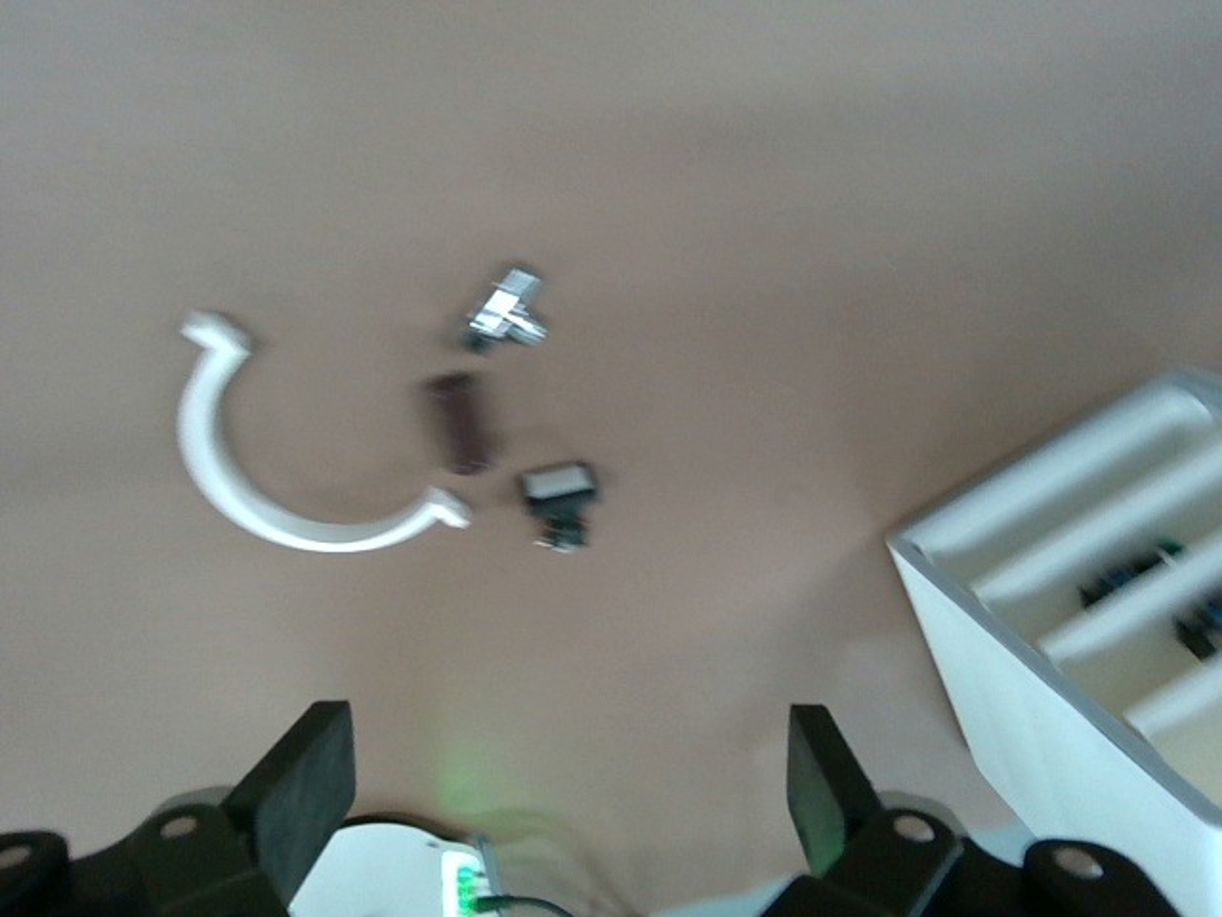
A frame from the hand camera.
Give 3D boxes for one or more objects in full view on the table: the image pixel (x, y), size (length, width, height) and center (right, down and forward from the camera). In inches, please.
- white curved plastic part: [203, 447], [7.9, 3.9, 0.7], [-7.8, 0.2, 18.5] in
- silver metal part: [506, 314], [1.7, 1.7, 0.7], [-2.6, -3.7, 17.9] in
- dark brown cylinder: [455, 396], [2.5, 1.1, 0.8], [-3.8, -0.9, 18.9] in

